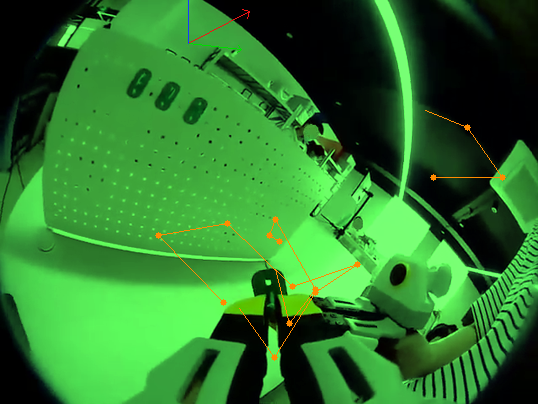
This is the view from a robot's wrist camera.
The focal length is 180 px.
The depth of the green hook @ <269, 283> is 11.7 centimetres.
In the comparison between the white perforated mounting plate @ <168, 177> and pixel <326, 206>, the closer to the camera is the white perforated mounting plate @ <168, 177>.
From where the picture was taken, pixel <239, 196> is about 38.6 centimetres away.
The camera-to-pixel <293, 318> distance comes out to 6.8 centimetres.
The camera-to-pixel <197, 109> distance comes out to 23.0 centimetres.
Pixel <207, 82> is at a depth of 21.2 centimetres.
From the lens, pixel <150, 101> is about 18.1 centimetres away.
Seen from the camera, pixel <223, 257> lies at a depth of 48.7 centimetres.
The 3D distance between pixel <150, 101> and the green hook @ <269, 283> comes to 27.1 centimetres.
